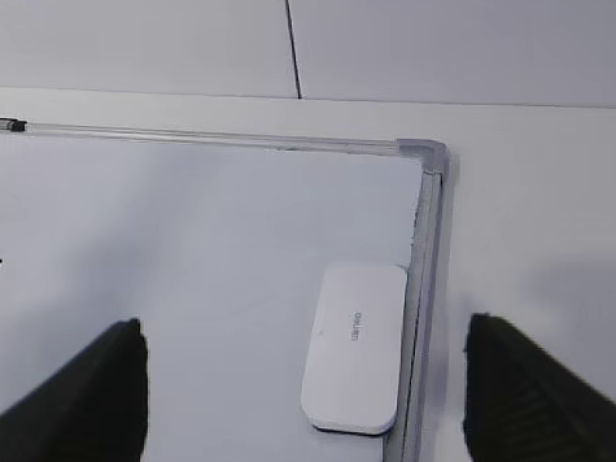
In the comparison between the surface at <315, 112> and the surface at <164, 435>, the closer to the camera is the surface at <164, 435>.
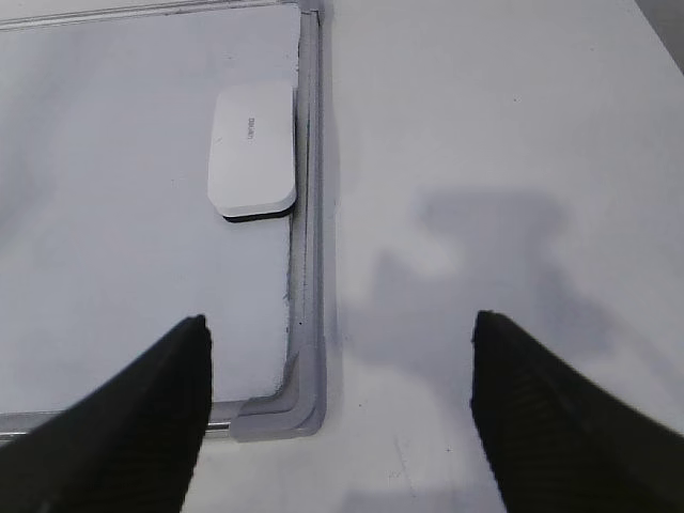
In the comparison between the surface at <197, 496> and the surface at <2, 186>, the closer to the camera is the surface at <197, 496>.
